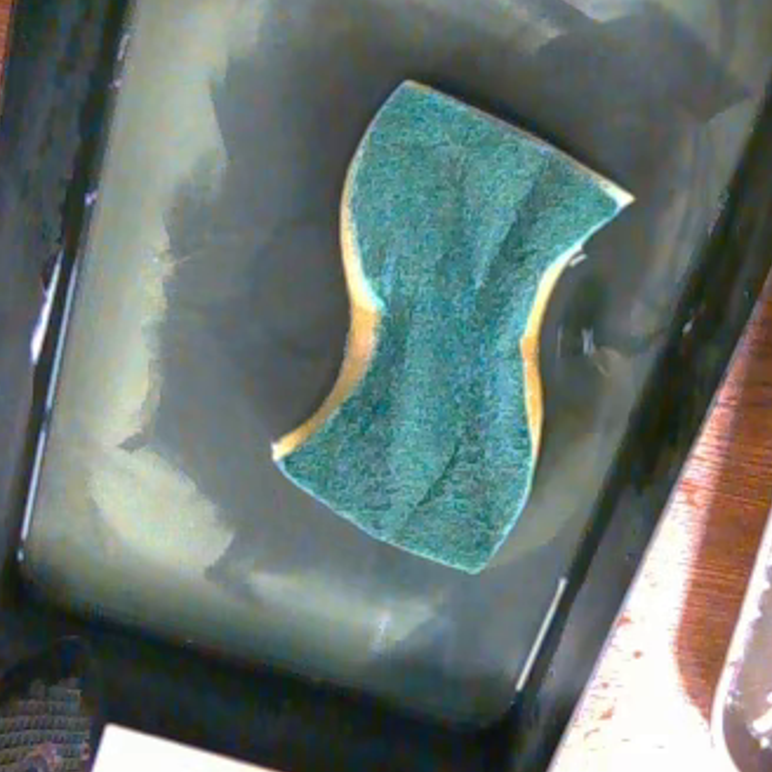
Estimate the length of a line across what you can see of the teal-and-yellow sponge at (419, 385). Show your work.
Physical span: about 11.7 cm
Edges: (368, 532), (510, 125)
Apparent span = sqrt((510 - 368)^2 + (532 - 125)^2) = 431 px
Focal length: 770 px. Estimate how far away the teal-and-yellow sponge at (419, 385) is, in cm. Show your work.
Depth = focal length * physical span / apparent span = 770 * 11.7 / 431 = 20.9 cm
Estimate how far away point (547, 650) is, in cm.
25.9
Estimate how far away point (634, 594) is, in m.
0.254
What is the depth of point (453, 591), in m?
0.253
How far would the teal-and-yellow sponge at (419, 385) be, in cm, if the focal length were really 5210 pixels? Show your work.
Depth = focal length * physical span / apparent span = 5210 * 11.7 / 431 = 141.4 cm
